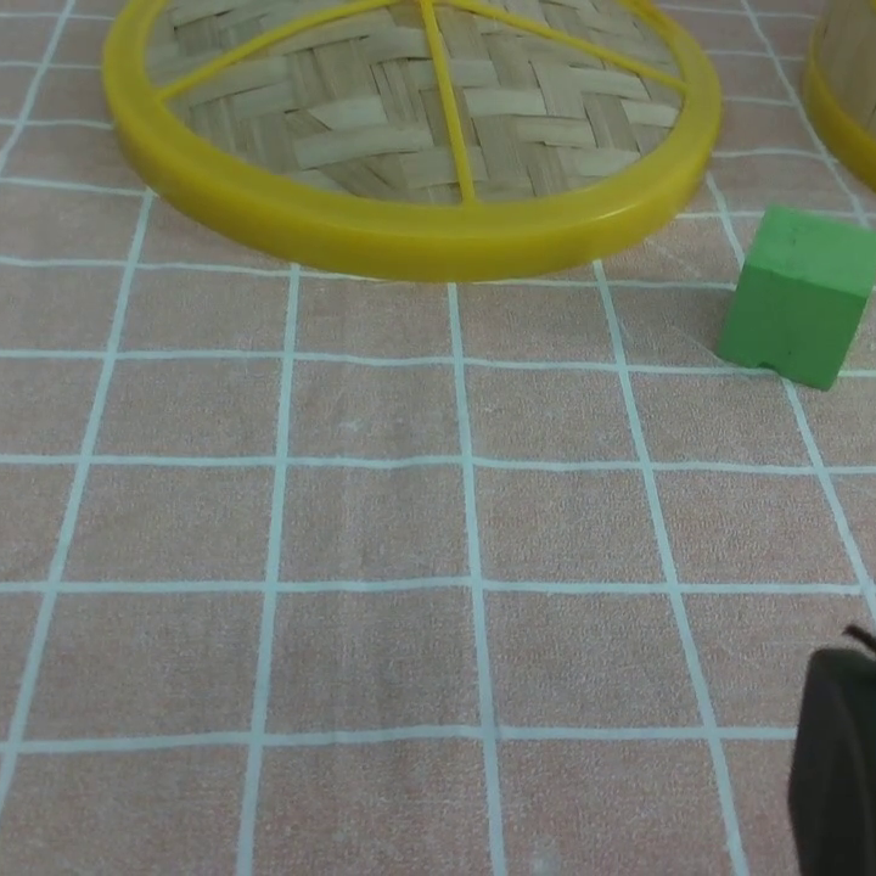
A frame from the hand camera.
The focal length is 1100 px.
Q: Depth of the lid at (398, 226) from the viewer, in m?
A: 0.329
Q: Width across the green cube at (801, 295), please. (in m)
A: 0.035
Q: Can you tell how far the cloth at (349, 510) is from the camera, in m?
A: 0.272
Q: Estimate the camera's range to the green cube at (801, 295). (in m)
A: 0.303
